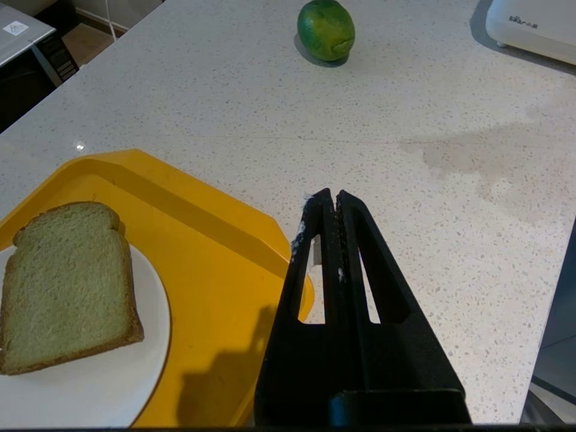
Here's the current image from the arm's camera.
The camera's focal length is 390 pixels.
Q: Find the true width of the bread. Round it. Tell me briefly.
A: The width of the bread is 11 cm.
